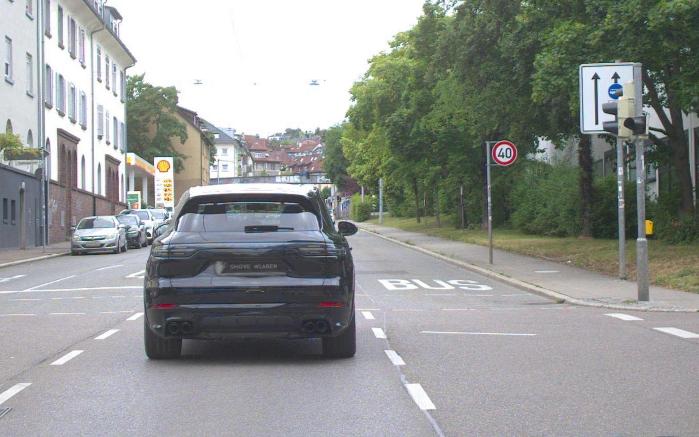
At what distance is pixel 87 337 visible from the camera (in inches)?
676

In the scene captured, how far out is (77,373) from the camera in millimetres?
13232

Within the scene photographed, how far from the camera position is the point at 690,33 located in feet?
89.6

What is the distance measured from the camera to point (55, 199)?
62.5 m

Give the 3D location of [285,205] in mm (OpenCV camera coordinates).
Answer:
(-568, -115, 13372)

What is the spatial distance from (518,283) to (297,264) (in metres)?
17.1

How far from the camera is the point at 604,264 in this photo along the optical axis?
32.9 meters

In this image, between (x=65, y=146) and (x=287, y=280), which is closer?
(x=287, y=280)

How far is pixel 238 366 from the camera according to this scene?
13.7 meters

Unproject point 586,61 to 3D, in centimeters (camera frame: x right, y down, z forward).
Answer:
(460, -303, 2947)

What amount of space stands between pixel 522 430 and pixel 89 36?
215 ft

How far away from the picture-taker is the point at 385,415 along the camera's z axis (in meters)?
10.5

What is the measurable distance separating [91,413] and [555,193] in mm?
46927

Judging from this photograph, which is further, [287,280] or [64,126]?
[64,126]

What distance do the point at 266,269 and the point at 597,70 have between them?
1563 centimetres

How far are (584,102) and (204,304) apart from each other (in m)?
20.6

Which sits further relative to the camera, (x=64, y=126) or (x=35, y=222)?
(x=64, y=126)

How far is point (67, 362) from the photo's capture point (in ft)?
46.2

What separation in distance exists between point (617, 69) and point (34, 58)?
35.6 meters

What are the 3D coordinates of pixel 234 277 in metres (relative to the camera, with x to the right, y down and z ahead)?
(-1.00, 0.51, 13.18)

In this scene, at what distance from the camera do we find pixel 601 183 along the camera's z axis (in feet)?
154

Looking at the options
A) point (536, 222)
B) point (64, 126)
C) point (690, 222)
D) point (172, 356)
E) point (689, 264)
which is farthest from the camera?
point (64, 126)

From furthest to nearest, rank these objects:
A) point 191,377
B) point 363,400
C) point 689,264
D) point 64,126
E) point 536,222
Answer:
point 64,126 > point 536,222 > point 689,264 > point 191,377 > point 363,400
